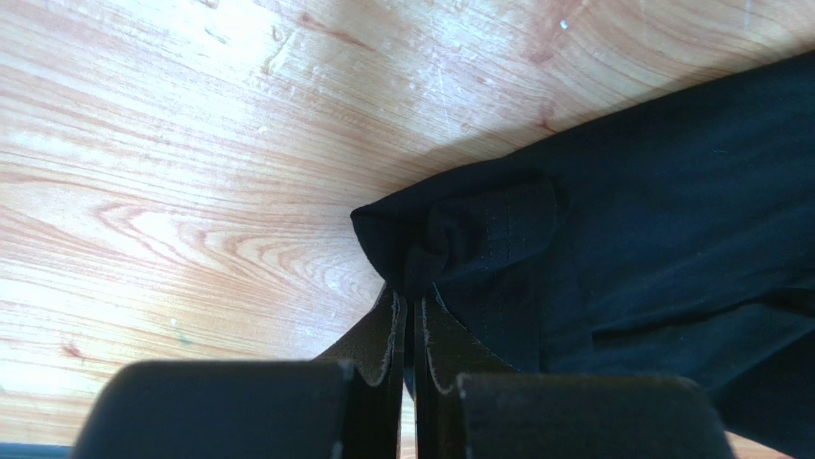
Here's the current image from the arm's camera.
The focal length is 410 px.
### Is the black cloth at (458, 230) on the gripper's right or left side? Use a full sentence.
The black cloth at (458, 230) is positioned to the gripper's right.

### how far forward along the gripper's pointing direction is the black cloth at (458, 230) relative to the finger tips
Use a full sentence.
The gripper's remaining advance to be level with the black cloth at (458, 230) is 0.7cm.

